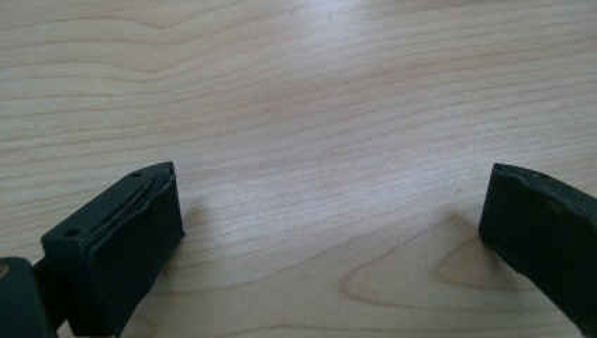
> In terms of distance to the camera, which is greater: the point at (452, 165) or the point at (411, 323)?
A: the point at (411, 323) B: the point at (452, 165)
B: the point at (452, 165)
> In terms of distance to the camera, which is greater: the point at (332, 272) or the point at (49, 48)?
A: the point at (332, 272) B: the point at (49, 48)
B: the point at (49, 48)
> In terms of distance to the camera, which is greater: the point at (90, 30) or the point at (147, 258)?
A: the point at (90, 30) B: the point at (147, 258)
A: the point at (90, 30)
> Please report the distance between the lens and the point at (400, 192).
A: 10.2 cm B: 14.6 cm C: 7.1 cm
A: 10.2 cm
